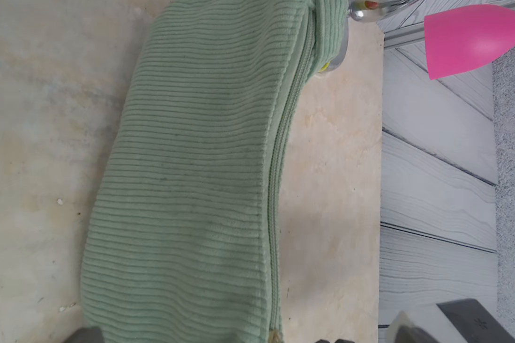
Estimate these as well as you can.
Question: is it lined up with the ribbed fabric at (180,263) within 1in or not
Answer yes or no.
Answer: No.

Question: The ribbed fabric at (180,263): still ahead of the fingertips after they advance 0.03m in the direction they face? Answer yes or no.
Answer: Yes.

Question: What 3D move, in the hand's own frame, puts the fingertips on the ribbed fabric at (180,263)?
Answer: Left 1.3in, then down 1.5in, then forward 2.6in.

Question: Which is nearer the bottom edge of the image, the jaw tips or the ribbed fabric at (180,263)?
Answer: The jaw tips.

